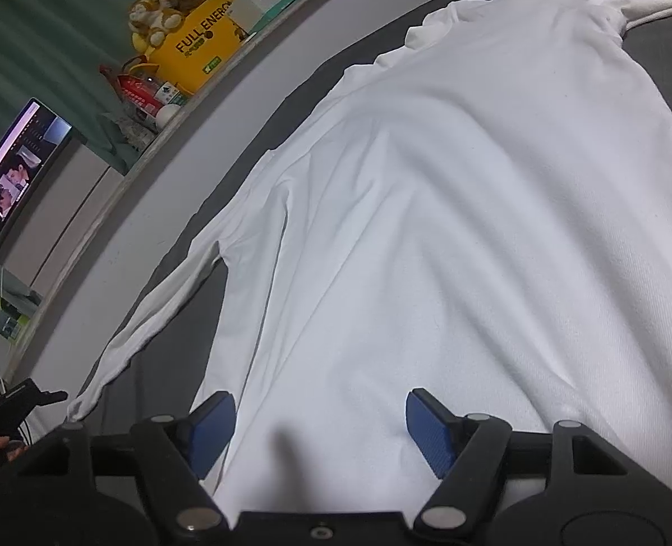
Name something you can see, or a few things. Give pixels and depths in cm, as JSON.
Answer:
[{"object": "white long-sleeved knit shirt", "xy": [454, 226], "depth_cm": 19.6}, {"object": "yellow box", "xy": [202, 33], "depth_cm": 106.0}, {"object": "green drink can", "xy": [3, 316], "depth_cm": 61.6}, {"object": "lit screen", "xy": [17, 165], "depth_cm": 72.3}]

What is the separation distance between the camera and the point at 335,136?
40.4 centimetres

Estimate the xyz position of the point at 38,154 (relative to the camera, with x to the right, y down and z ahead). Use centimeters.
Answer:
(-67.0, -28.5, 74.4)

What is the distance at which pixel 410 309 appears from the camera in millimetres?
185

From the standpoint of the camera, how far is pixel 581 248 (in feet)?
0.438

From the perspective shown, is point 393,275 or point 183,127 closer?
point 393,275

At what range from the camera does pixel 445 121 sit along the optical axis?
25.7 cm

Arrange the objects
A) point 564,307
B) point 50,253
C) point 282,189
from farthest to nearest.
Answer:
1. point 50,253
2. point 282,189
3. point 564,307

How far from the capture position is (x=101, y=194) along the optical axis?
2.197 ft

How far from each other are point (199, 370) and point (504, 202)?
258 millimetres

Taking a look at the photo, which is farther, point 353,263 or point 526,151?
point 353,263

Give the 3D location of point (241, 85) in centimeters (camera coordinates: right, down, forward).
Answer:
(-19.2, -39.2, 78.9)

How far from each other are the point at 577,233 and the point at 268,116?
2.584 feet

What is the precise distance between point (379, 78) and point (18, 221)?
2.167 ft

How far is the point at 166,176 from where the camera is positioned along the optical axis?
0.732 metres

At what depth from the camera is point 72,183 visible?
0.637 meters

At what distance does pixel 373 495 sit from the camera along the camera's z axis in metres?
0.136

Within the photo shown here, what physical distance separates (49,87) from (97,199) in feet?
2.559
